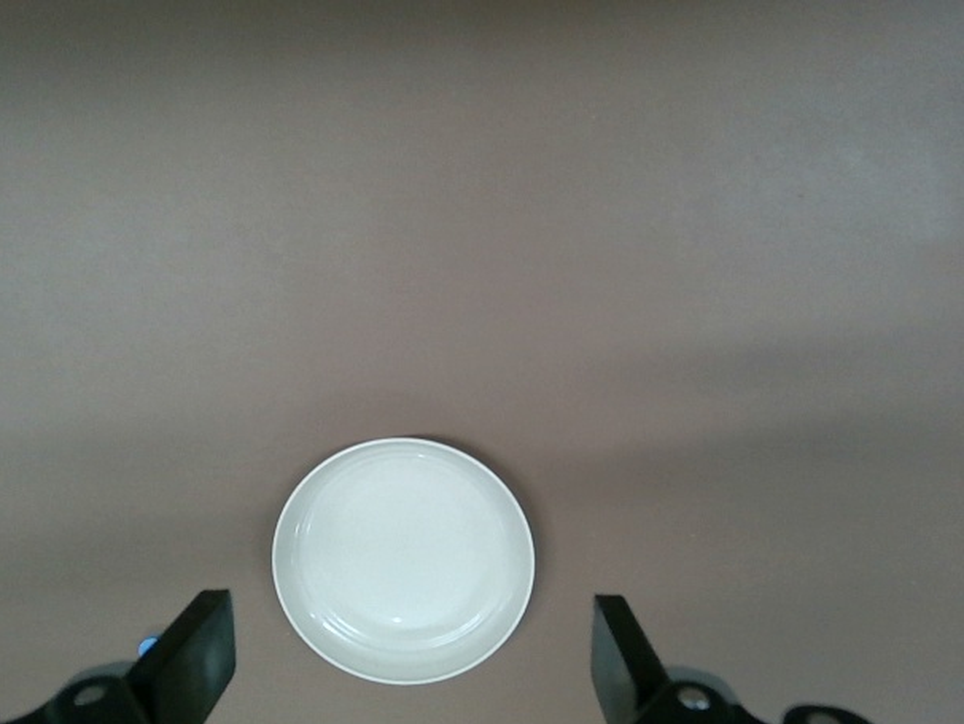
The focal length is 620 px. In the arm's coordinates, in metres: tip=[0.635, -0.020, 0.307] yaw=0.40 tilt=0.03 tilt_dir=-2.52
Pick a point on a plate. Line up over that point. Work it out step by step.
Plate: at (403, 564)
Going straight down, the gripper lands at: (453, 413)
Offset right in the image ≈ -0.041 m
Offset up in the image ≈ -0.118 m
Image right, in the arm's axes = (cos(yaw), sin(yaw)) = (cos(0.40), sin(0.40)) = (0.921, 0.389)
Image up, in the arm's axes = (-sin(yaw), cos(yaw)) = (-0.389, 0.921)
Move = offset right × image right + offset up × image up = -0.041 × (0.921, 0.389) + (-0.118) × (-0.389, 0.921) = (0.008, -0.125) m
Target = tip + move = (0.635, -0.020) + (0.008, -0.125) = (0.643, -0.145) m
Length of the move = √(0.008² + (-0.125)²) = 0.125 m
Lined up before moving (within 0.02 m)? 0.125 ≥ 0.02, so no
